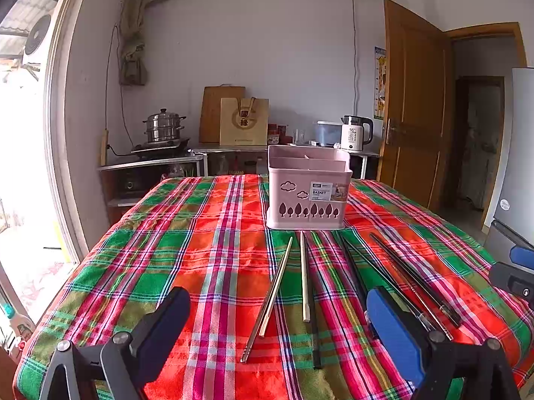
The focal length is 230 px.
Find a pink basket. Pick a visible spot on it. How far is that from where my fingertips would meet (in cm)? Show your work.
Where the fingertips would meet: at (280, 284), depth ~ 13.1 cm
Pink basket: at (307, 189), depth ~ 39.4 cm
Ahead = object depth - fingertip depth = 39.4 - 13.1 = 26.3 cm
Right of the fingertips ~ 4.7 cm
Down from the fingertips ~ -9.4 cm
Total distance = sqrt(ahead**2 + right**2 + down**2) = sqrt(26.3**2 + 4.7**2 + (-9.4)**2) = 28.3 cm
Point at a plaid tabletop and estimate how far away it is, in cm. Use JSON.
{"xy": [192, 254], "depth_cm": 32.8}
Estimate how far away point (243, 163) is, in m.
1.636
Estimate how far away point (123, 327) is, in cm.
18.9
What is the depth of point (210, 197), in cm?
55.8
